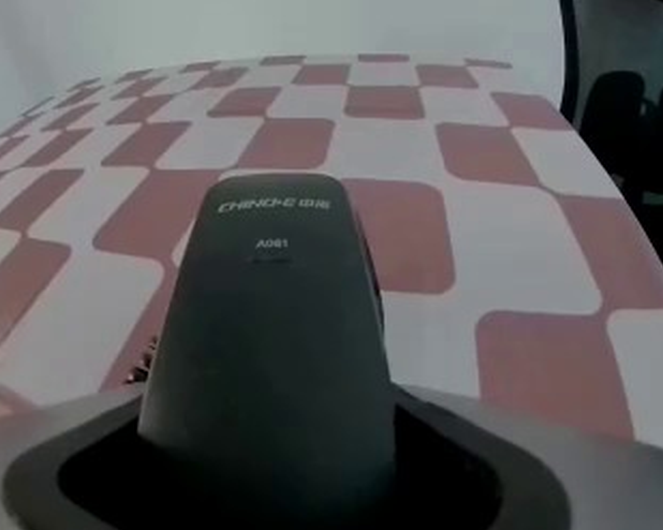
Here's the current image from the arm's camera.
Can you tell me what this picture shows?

A dark telephone handset marked A061 is seen up close in front of a red-and-white checkered surface, with a pale wall and dark chair-like shapes behind.

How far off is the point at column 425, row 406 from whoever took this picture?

8.6 centimeters

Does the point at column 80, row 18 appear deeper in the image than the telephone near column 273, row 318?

Yep

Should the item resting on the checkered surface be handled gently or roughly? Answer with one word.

Gently

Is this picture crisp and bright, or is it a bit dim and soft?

It is a bit dim and soft, with the lower part especially dark.

